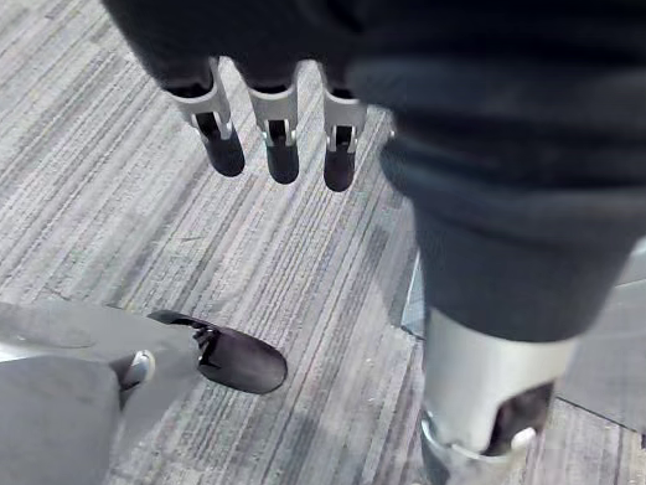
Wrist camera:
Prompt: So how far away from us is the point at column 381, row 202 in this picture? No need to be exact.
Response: 63 centimetres.

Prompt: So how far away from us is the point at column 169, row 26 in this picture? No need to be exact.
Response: 6 centimetres.

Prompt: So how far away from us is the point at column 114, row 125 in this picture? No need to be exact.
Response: 56 centimetres.

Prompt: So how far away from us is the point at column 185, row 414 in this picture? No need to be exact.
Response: 46 centimetres.

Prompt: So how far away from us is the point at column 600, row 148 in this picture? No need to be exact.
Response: 6 centimetres.

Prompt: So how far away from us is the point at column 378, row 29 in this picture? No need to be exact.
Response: 5 centimetres.

